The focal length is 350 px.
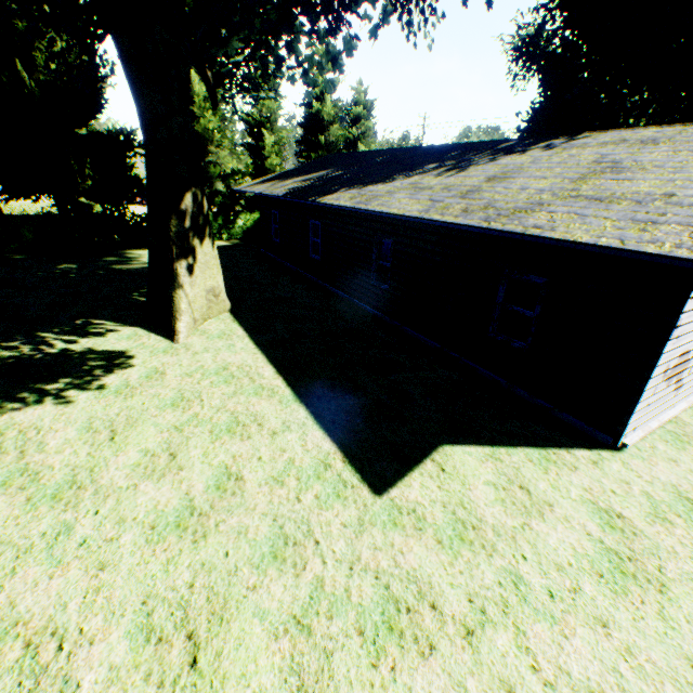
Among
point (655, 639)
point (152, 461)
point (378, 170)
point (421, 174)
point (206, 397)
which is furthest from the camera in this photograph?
point (378, 170)

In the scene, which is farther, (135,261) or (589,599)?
(135,261)

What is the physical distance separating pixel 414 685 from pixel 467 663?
0.58 m

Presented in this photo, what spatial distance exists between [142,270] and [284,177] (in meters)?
8.75

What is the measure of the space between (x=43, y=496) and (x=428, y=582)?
5.33 metres

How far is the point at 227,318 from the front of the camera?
37.2 ft

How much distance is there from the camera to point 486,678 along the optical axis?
330 cm

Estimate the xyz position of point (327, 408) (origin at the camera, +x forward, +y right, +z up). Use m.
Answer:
(7.11, -0.39, -1.28)

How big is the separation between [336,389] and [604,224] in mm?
5619

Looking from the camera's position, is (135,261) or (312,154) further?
(312,154)

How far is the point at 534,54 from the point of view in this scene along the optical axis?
25.2m

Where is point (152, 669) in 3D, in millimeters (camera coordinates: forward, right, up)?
(3238, -1816, -3021)

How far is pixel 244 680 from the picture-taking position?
3199mm

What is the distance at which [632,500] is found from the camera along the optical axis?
532 centimetres

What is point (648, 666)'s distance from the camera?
3443 millimetres

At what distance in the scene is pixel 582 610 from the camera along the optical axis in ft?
12.7

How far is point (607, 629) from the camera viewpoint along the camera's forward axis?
3721 mm

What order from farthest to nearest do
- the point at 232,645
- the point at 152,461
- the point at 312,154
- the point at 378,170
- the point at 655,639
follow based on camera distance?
the point at 312,154 → the point at 378,170 → the point at 152,461 → the point at 655,639 → the point at 232,645

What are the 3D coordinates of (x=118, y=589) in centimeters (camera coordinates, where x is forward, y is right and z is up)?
(385, -253, -270)

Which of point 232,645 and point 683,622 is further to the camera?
point 683,622

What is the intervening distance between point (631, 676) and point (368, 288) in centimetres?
1058

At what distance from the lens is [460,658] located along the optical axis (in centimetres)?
343

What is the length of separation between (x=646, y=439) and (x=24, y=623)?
9.68 metres
